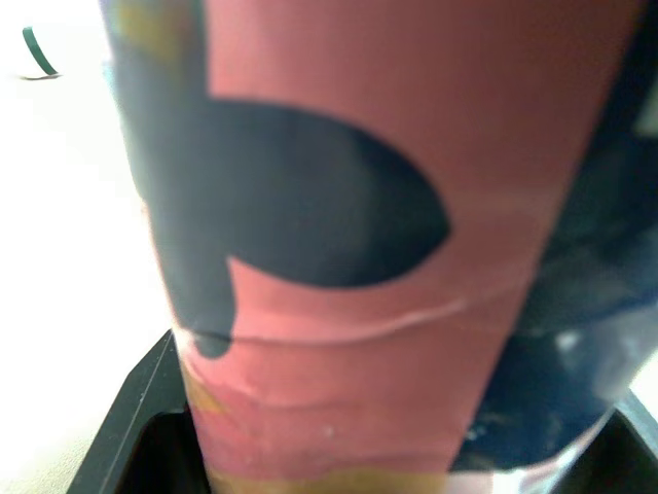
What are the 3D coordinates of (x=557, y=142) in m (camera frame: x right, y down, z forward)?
(0.024, -0.011, 0.042)

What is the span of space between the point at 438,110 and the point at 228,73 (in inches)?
0.88

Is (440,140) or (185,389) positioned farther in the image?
(185,389)

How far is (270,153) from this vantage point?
0.044m

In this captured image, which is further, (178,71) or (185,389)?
(185,389)

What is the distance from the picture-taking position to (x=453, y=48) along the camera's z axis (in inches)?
1.51

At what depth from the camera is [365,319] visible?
47 mm

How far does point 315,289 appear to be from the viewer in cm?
4.8

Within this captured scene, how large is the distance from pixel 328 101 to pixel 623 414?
2.55 inches

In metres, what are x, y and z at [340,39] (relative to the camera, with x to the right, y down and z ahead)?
(0.001, -0.020, 0.039)

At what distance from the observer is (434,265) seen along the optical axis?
45 mm

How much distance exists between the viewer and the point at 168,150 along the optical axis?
48 millimetres

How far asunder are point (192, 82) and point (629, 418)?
0.256 feet

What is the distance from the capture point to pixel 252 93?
43 millimetres

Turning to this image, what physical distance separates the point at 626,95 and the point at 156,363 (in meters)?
0.075

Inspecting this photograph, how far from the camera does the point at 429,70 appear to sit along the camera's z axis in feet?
0.129

